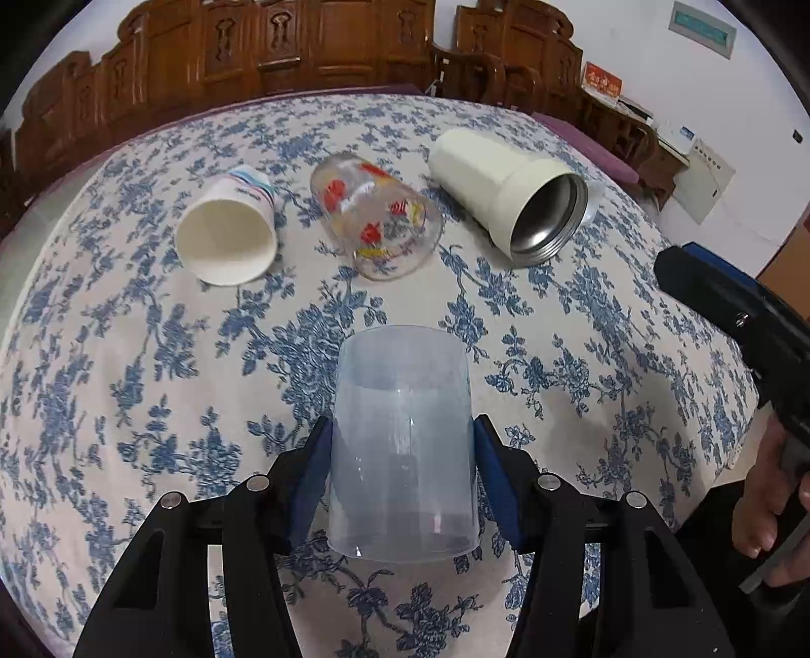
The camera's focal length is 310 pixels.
Q: Suppose the plastic cup seen at 403,494 slid a tiny bit left within the picture. Would its on-screen distance from the white paper cup seen at 226,241 grow?
A: No.
Q: If a laser pointer's dot moved from the plastic cup seen at 403,494 to the white paper cup seen at 226,241 on a screen displaying this picture, would it travel left or right?
A: Left.
Q: If two balls were rolled at equal speed straight from the camera, one to the white paper cup seen at 226,241 and one to the plastic cup seen at 403,494, which object would be hit later, the white paper cup seen at 226,241 or the plastic cup seen at 403,494?
A: The white paper cup.
Q: First claim: the plastic cup seen at 403,494 is not nearer the camera than the white paper cup seen at 226,241. Second claim: the white paper cup seen at 226,241 is not nearer the camera than the plastic cup seen at 403,494. Which is mistaken, the first claim or the second claim?
A: The first claim.
Q: Ranking the objects by how close they appear to the image's bottom edge, closest first, does the plastic cup seen at 403,494 rank above the white paper cup seen at 226,241?
A: Yes.
